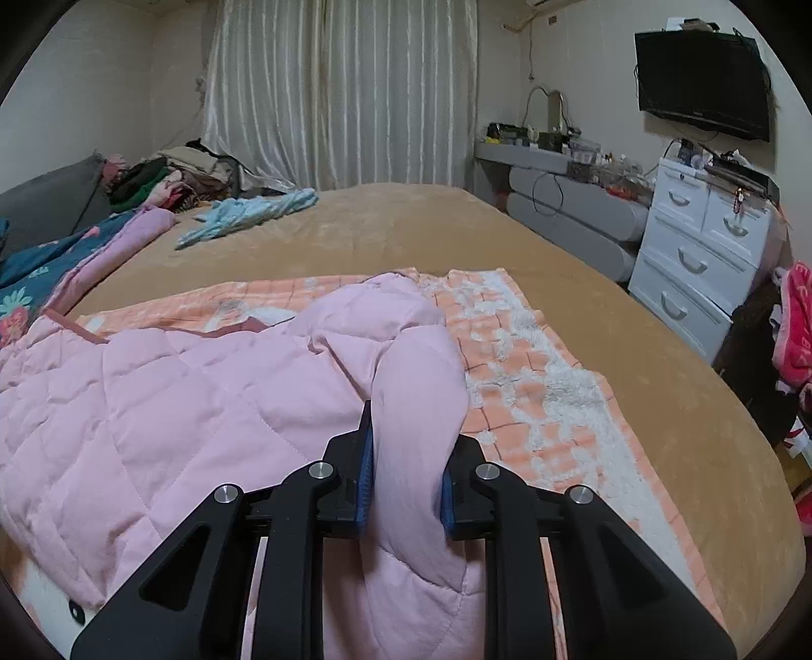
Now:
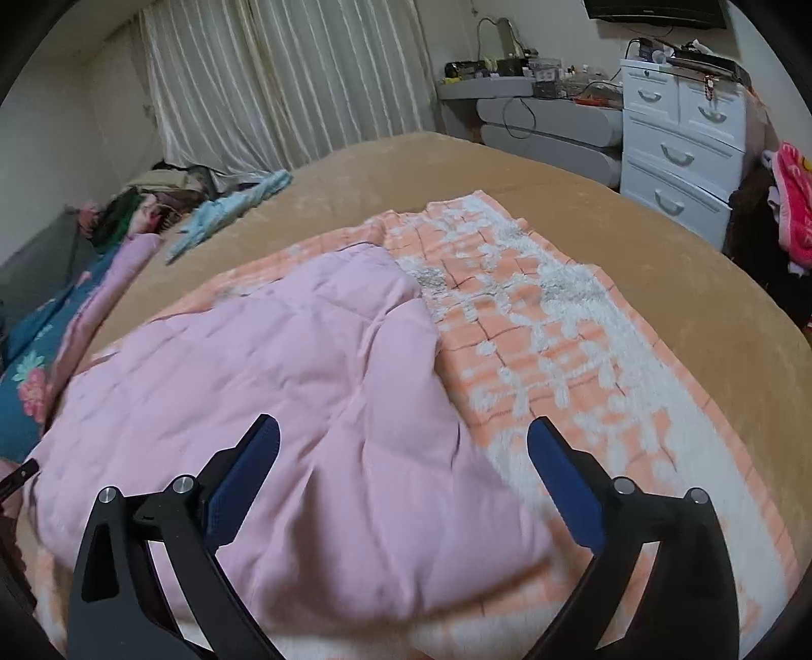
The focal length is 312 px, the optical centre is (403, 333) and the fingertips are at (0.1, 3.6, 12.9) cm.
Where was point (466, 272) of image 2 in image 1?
[479, 356]
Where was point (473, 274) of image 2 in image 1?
[485, 360]
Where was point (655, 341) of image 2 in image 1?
[640, 456]
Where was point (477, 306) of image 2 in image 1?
[484, 394]
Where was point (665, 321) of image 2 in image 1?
[652, 436]
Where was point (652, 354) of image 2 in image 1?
[635, 467]
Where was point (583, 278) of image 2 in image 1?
[587, 385]
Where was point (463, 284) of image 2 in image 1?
[474, 369]
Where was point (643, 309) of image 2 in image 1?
[634, 422]
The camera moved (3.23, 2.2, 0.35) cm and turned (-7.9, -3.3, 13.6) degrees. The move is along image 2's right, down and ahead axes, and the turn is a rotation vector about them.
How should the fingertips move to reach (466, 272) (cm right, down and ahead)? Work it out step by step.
Same point in image 1: (479, 356)
Lens distortion: small
Corrected for the turn = (479, 356) rotated by (7.9, 3.3, -13.6) degrees = (497, 292)
Shift in x = 497 - 466 = 31 px
Pixels from centre = 497 - 403 = 94 px
Depth = (focal length * move right - pixels from centre * move ahead) / shift = (312 * 3.23 - 94 * 0.35) / 31 = (1007.76 - 32.9) / 31 = 974.86 / 31 = 31.4 cm
Right of the camera ~ 6.5 cm
Down from the camera ~ -6.3 cm
From the fingertips = (right, down, depth) - fingertips = (6.5, -6.3, 31.4) - (0.1, 3.6, 12.9) = (6.4, -9.9, 18.5) cm
Is that point where the fingertips would close? no
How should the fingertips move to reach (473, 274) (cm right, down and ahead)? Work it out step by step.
Same point in image 1: (485, 360)
Lens distortion: small
Corrected for the turn = (485, 360) rotated by (7.9, 3.3, -13.6) degrees = (504, 295)
Shift in x = 504 - 473 = 31 px
Pixels from centre = 504 - 403 = 101 px
Depth = (focal length * move right - pixels from centre * move ahead) / shift = (312 * 3.23 - 101 * 0.35) / 31 = (1007.76 - 35.35) / 31 = 972.41 / 31 = 31.4 cm
Right of the camera ~ 7.3 cm
Down from the camera ~ -6.1 cm
From the fingertips = (right, down, depth) - fingertips = (7.3, -6.1, 31.4) - (0.1, 3.6, 12.9) = (7.2, -9.7, 18.5) cm
Is that point where the fingertips would close? no
